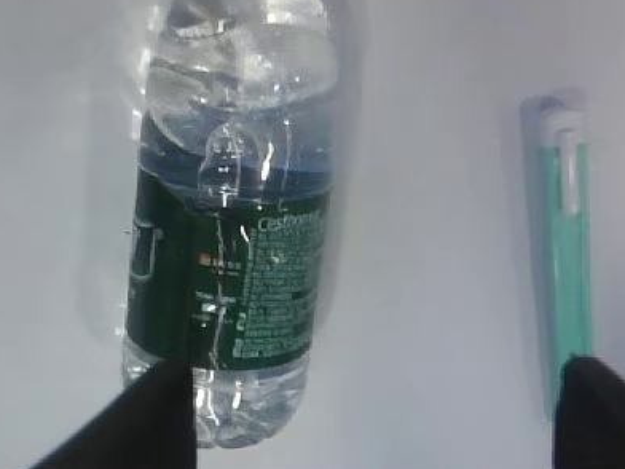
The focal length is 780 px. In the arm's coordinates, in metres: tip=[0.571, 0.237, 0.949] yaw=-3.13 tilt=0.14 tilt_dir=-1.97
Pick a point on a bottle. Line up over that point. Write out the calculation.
Bottle: at (243, 82)
Where the gripper would land: (345, 188)
Offset right in the image ≈ -0.031 m
Offset up in the image ≈ 0.041 m
Image right, in the arm's axes = (cos(yaw), sin(yaw)) = (cos(-3.13), sin(-3.13)) = (-1.000, -0.012)
Image up, in the arm's axes = (-sin(yaw), cos(yaw)) = (0.012, -1.000)
Move = offset right × image right + offset up × image up = -0.031 × (-1.000, -0.012) + 0.041 × (0.012, -1.000) = (0.031, -0.041) m
New position = tip + move = (0.571, 0.237) + (0.031, -0.041) = (0.602, 0.196) m
Length of the move = √(0.031² + (-0.041)²) = 0.051 m
Already lined up (within 0.02 m)? 0.051 ≥ 0.02, so no
